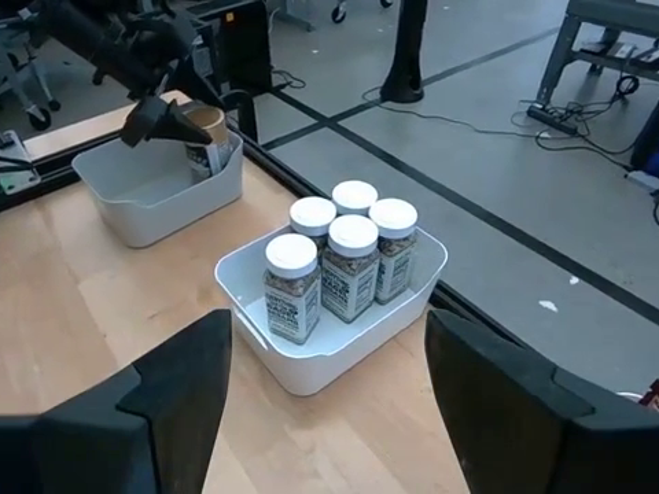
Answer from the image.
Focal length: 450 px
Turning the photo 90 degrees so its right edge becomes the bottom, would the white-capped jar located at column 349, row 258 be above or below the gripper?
below

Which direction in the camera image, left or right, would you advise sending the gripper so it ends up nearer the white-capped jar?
right

